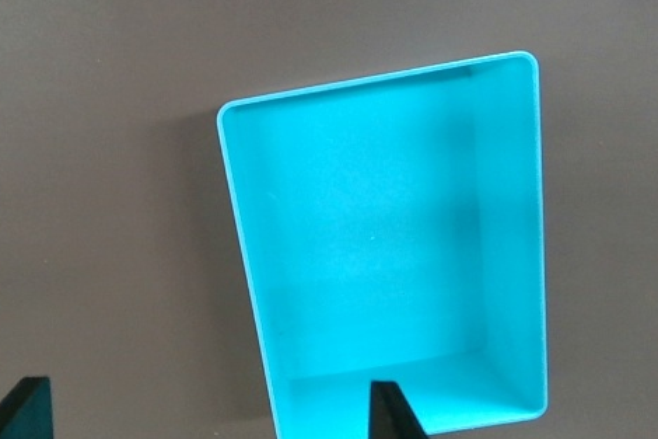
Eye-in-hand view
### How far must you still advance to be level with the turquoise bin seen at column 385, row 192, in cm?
Around 36.4 cm.

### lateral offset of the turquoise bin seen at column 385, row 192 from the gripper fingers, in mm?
Right by 144 mm.

